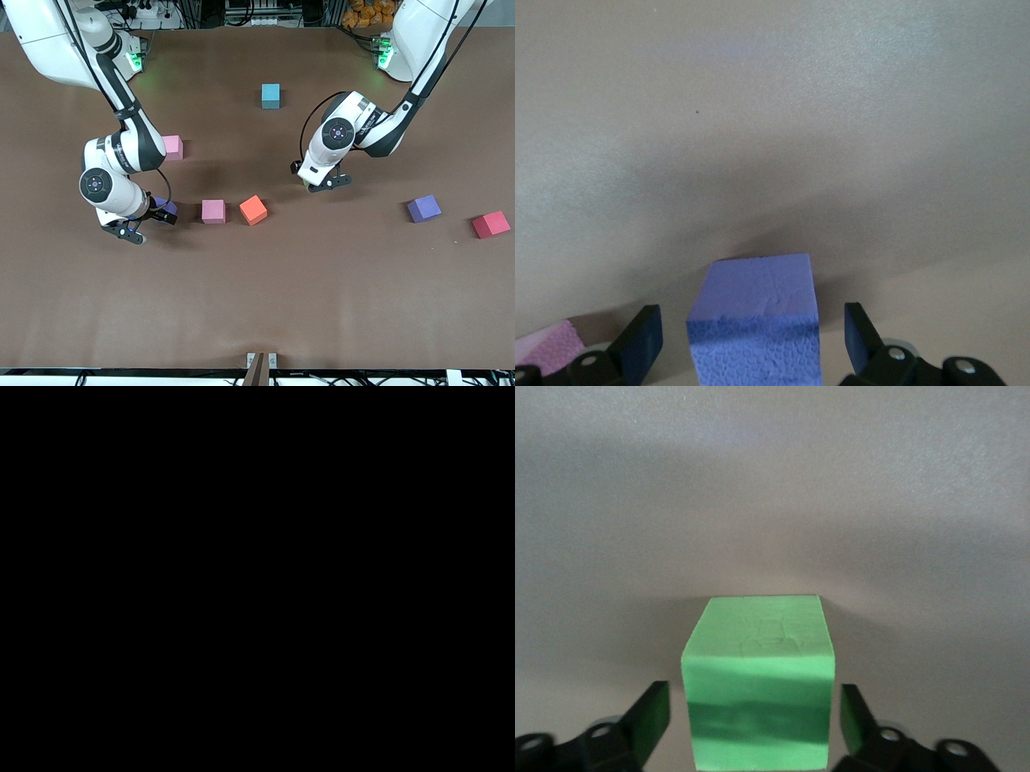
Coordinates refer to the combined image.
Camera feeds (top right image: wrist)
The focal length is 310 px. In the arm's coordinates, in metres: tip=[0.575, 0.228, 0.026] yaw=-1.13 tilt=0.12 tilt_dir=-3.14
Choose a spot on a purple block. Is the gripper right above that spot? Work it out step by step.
Purple block: at (755, 317)
Going straight down, the gripper lands at: (754, 307)
Error right in the picture ≈ 0.004 m
Error up in the picture ≈ 0.016 m, after correcting for the viewing angle (in raw pixels, the point is below the landing spot)
Picture right, in the arm's axes = (cos(yaw), sin(yaw)) = (cos(-1.13), sin(-1.13)) = (0.427, -0.904)
Picture up, in the arm's axes = (-sin(yaw), cos(yaw)) = (0.904, 0.427)
Move = error right × picture right + error up × picture up = 0.004 × (0.427, -0.904) + 0.016 × (0.904, 0.427) = (0.016, 0.003) m
Target = tip + move = (0.575, 0.228) + (0.016, 0.003) = (0.591, 0.231) m
Distance to move = √(0.016² + 0.003²) = 0.016 m
Lined up (within 0.02 m)? 0.016 < 0.02, so yes
